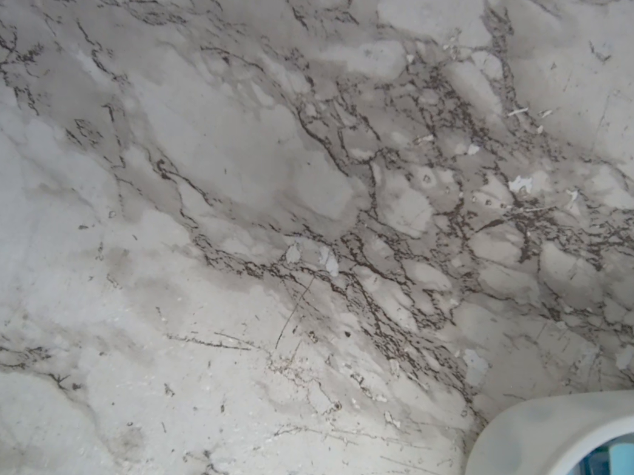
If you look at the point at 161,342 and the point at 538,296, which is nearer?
the point at 161,342

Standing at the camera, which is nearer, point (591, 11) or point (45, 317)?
point (45, 317)

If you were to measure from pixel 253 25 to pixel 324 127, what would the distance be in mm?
56

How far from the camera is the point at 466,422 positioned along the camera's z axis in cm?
20.1

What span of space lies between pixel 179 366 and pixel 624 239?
235 millimetres

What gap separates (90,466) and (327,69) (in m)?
0.207

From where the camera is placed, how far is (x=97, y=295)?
0.597 ft

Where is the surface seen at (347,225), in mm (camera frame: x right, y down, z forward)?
(15, -5, 200)

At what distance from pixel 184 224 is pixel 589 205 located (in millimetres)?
206

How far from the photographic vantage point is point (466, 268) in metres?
0.207

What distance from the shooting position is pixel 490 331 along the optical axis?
0.206 m

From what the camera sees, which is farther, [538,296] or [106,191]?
[538,296]

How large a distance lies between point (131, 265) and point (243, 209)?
5.7 cm

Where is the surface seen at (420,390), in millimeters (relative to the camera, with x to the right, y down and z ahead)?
(51, 72, 199)

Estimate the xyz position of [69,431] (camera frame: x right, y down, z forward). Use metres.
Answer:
(-0.112, 0.082, 0.175)

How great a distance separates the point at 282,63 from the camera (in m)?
0.202

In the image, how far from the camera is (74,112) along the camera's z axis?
0.187 meters

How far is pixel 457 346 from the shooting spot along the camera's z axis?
0.203 metres

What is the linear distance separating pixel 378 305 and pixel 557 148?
12.1 cm

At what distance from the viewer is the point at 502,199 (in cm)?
21.2

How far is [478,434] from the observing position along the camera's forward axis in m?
0.202
